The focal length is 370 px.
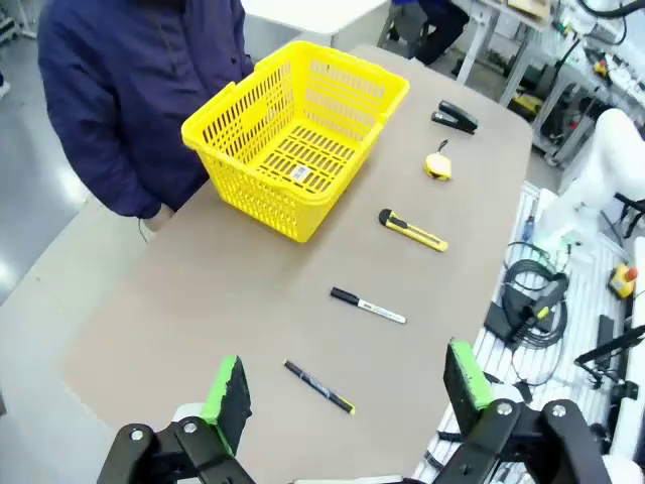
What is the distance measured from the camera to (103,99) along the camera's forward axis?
1.723 ft

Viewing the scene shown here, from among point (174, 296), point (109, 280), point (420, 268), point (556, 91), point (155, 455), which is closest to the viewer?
point (155, 455)

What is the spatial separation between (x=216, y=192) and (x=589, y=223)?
0.929 m

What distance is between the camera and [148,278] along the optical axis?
58.9cm

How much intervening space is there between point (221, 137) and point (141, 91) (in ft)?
0.573

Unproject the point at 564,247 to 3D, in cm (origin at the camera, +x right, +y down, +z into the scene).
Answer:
(67.1, 0.7, 85.1)

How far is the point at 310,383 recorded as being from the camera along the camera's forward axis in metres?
0.532

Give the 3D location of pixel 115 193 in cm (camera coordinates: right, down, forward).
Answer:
(-43.6, -11.0, 68.4)

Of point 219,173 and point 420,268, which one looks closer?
point 219,173

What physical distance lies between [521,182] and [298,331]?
2.127 ft

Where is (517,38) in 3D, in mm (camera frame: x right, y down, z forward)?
(1952, -2051, 2854)

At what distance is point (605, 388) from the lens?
0.695 meters

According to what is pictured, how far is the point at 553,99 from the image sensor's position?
5.848ft

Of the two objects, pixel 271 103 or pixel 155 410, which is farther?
pixel 271 103

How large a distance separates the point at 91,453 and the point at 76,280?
806 mm

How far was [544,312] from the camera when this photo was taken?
0.743m

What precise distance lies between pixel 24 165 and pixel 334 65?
2.246 meters

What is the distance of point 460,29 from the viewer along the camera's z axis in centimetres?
214.6

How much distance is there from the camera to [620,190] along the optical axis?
2.113 ft

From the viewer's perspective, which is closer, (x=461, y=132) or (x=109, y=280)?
(x=461, y=132)

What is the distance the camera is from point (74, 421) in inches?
45.60

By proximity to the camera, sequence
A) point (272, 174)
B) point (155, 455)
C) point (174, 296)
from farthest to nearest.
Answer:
point (272, 174) → point (174, 296) → point (155, 455)

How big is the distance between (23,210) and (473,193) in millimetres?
2240
